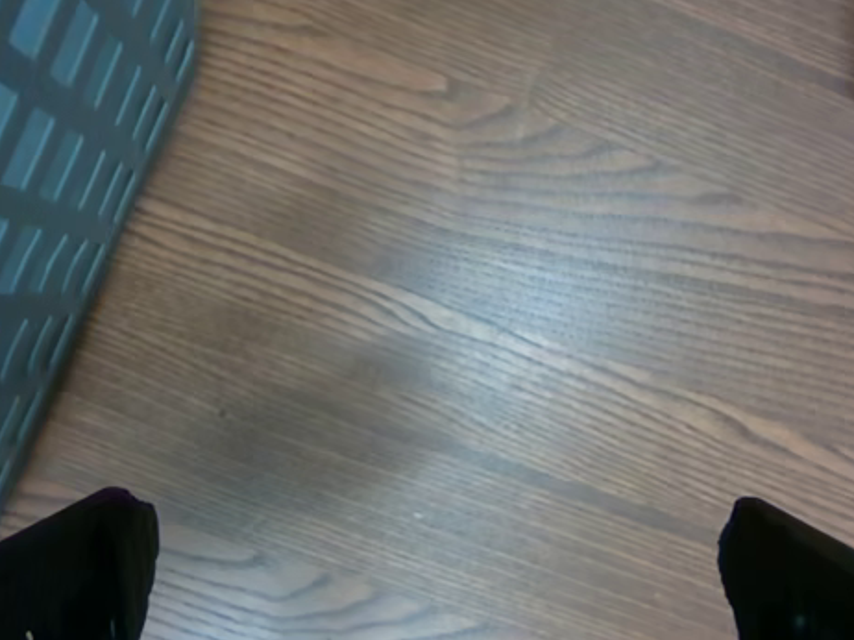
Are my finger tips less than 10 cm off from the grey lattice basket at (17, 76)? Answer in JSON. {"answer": false}
